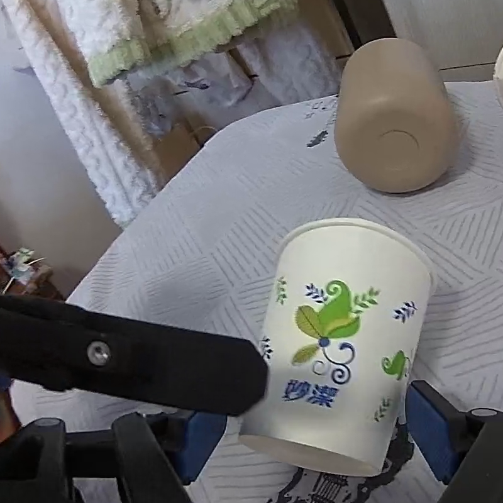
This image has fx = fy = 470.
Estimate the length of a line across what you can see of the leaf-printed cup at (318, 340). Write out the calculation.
Physical size: about 4.8 cm
Endpoints: (263, 328), (412, 362)
Size in the image = sqrt((412 - 263)^2 + (362 - 328)^2) = 153 px
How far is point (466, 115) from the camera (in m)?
0.324
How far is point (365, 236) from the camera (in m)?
0.144
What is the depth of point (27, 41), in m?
0.697
